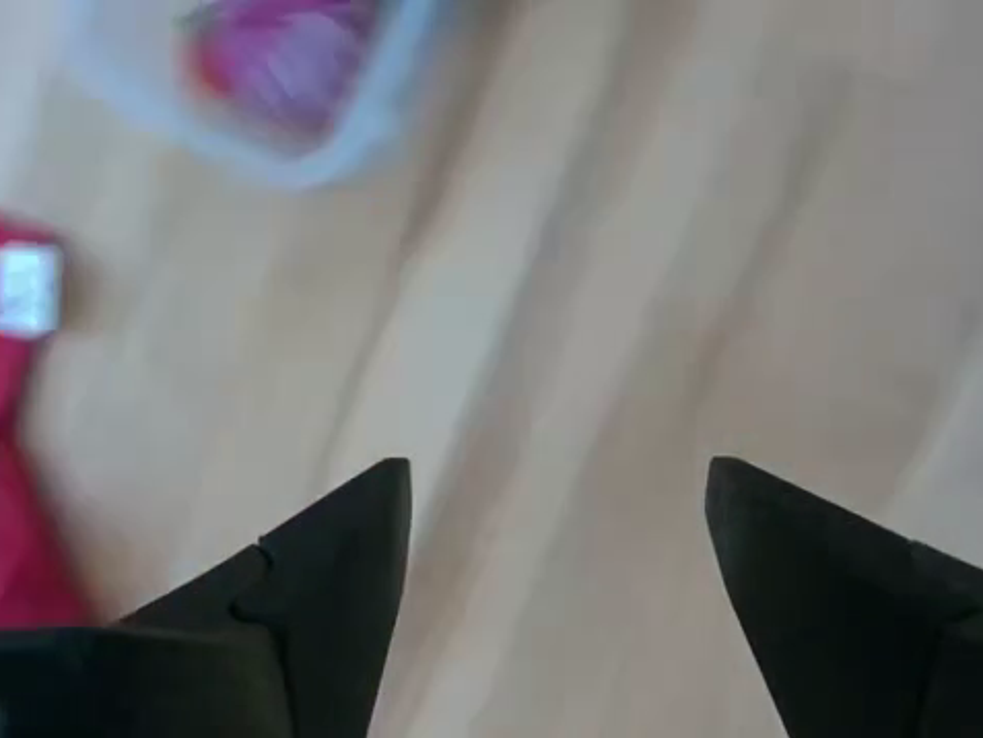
Moving the white label located at column 19, row 287 the least distance sideways to touch a side border, which border, left or right, would it touch? Answer: Left.
Which side, left or right, should the arm veer to avoid clipping the white label located at column 19, row 287? Answer: Right.
